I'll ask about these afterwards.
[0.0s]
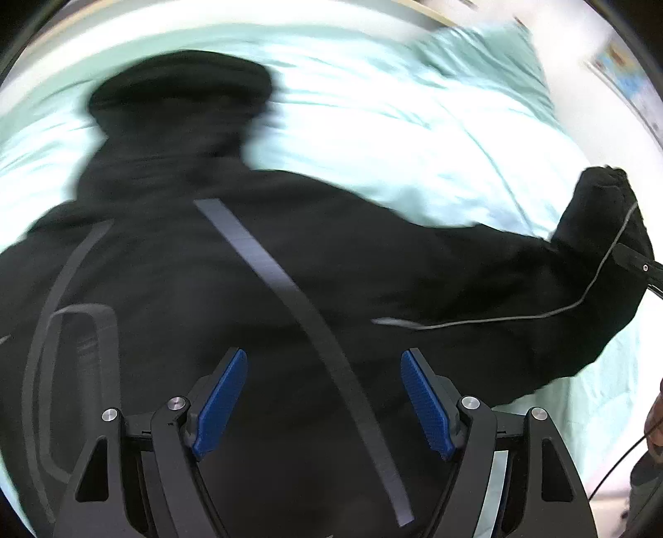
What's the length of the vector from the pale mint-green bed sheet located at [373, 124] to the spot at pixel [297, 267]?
28.9 cm
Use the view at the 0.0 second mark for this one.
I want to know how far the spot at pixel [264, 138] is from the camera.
29.4 cm
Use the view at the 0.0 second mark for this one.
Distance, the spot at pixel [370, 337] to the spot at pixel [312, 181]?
17.2 cm
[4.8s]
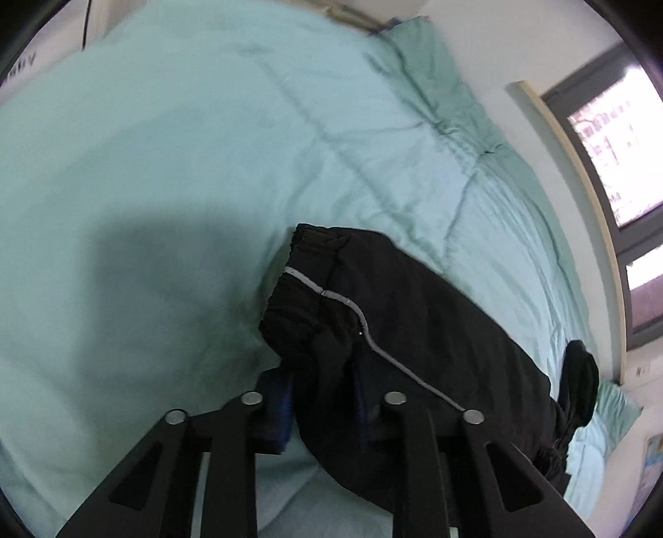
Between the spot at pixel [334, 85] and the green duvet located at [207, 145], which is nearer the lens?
the green duvet located at [207, 145]
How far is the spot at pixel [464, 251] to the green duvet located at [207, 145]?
28.9 cm
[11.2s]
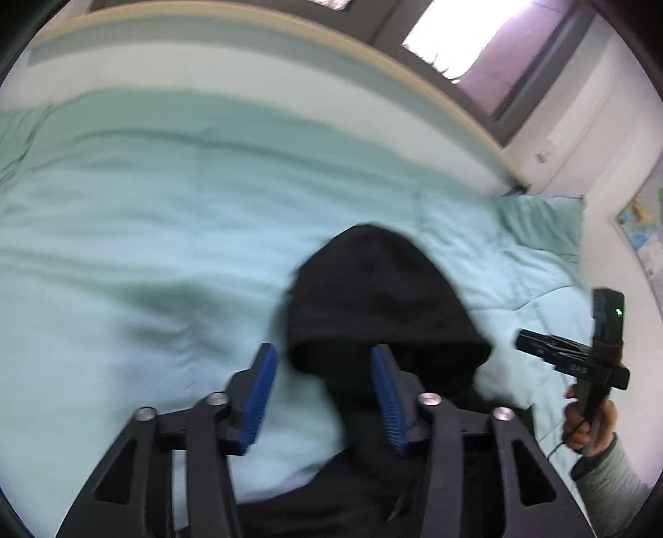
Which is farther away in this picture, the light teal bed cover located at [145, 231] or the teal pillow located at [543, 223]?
the teal pillow
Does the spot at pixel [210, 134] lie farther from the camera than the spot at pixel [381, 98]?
no
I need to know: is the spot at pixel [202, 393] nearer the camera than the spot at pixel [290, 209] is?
yes
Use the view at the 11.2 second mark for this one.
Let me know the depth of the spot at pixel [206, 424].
6.1 cm
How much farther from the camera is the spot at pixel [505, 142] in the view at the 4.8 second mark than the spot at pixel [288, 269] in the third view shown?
19.3 cm
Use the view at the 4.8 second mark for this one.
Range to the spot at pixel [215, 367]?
10.4 cm
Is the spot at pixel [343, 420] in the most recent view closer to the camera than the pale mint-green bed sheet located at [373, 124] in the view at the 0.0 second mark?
yes
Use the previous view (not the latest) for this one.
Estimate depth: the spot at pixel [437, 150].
35.6 cm
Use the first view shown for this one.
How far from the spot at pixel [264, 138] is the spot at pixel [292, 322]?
24.8 cm
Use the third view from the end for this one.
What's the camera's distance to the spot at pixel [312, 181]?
26.0 cm
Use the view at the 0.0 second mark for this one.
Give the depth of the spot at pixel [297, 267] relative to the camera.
22.5 cm
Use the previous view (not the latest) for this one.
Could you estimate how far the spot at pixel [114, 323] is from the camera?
8.4 cm
